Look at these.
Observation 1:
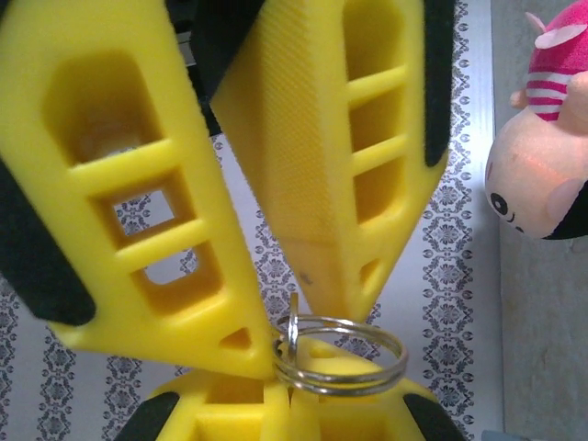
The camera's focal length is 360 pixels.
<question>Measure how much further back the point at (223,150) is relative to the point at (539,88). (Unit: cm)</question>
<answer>It's 36.0 cm deeper.</answer>
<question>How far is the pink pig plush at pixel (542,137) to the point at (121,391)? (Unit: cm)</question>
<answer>The distance is about 70.5 cm.</answer>
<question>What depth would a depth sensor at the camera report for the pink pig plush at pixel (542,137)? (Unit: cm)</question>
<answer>Estimated at 26.7 cm.</answer>
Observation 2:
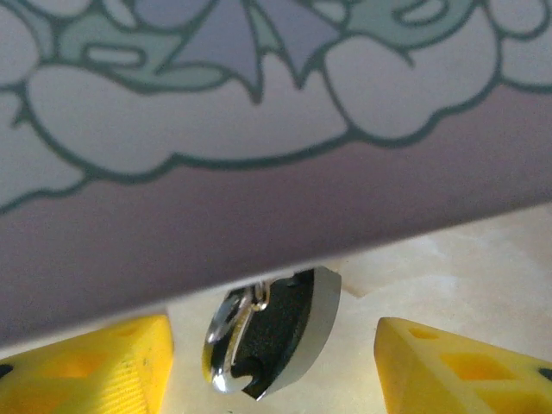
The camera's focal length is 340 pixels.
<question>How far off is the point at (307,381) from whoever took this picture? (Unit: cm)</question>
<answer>Around 9.8 cm.</answer>
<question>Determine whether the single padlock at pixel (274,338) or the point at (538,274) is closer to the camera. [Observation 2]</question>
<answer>The single padlock at pixel (274,338) sits closer.</answer>
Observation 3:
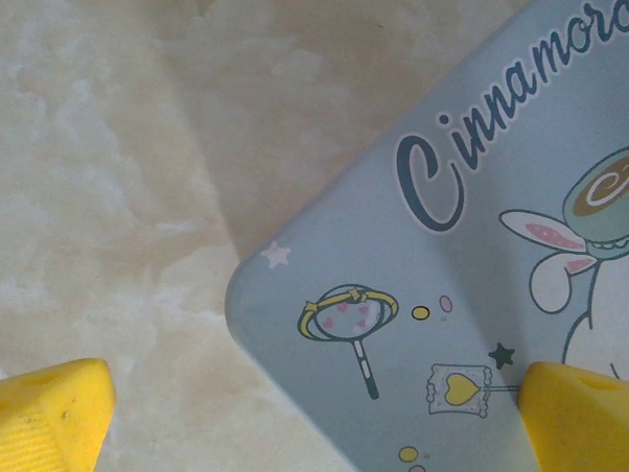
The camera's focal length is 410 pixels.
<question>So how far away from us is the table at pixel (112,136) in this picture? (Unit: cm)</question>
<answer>16.6 cm, roughly.</answer>
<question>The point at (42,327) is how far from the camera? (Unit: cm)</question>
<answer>That's 15.6 cm.</answer>
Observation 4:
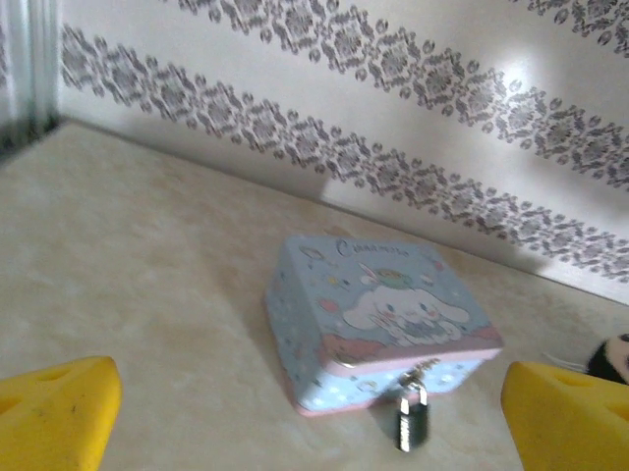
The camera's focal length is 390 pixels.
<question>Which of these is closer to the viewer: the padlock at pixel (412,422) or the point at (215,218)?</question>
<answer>The padlock at pixel (412,422), by the look of it.</answer>
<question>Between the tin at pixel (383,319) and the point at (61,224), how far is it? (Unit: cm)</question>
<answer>Around 29.8 cm.</answer>
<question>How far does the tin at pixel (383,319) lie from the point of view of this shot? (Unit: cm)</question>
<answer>The camera is 29.4 cm from the tin at pixel (383,319).</answer>
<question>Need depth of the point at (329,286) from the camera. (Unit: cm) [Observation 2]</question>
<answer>The camera is 8.5 cm from the point at (329,286).</answer>
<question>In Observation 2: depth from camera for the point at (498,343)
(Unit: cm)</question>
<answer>I'd say 10.8 cm.</answer>
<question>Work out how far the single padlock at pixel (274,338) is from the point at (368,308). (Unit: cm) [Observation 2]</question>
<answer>About 4.2 cm.</answer>
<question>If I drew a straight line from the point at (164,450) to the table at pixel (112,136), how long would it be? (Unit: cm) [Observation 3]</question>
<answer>They're about 12.5 cm apart.</answer>
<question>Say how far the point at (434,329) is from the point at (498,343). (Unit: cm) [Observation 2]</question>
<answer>About 4.9 cm.</answer>
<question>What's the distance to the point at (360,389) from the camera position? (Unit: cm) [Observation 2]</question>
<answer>That's 10.0 cm.</answer>
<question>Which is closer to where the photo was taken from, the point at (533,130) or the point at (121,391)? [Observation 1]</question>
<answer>It looks like the point at (533,130) is nearer.</answer>
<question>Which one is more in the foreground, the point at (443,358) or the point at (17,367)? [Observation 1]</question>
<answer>The point at (443,358) sits closer.</answer>
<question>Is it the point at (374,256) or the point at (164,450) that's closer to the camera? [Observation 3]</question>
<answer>The point at (374,256) is closest.</answer>
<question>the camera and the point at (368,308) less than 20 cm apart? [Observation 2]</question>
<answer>Yes</answer>
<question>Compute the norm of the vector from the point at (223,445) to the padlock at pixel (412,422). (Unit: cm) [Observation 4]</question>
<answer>Looks like 14.0 cm.</answer>
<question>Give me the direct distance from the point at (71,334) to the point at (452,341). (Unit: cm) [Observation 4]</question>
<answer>About 28.5 cm, straight-line.</answer>
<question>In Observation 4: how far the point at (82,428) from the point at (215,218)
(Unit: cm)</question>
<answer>About 36.8 cm.</answer>
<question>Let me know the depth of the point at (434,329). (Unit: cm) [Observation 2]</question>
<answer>Its depth is about 7.7 cm.</answer>
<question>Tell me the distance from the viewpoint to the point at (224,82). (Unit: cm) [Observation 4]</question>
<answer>That's 47.2 cm.</answer>
